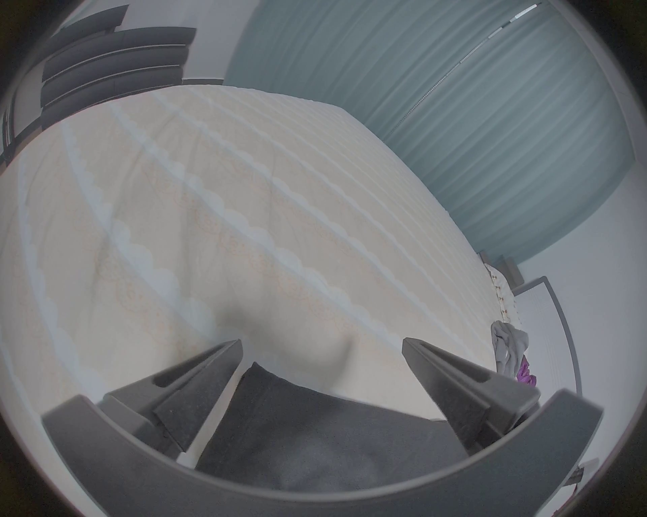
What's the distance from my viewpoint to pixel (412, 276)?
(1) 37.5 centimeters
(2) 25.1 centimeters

(2)

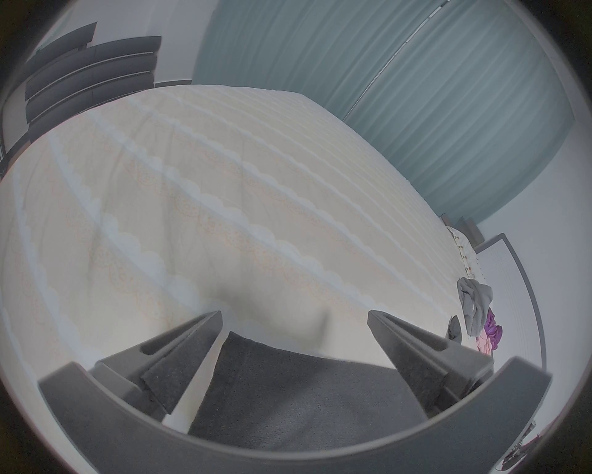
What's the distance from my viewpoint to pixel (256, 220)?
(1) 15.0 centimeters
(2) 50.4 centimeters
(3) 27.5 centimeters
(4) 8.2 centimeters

(1)

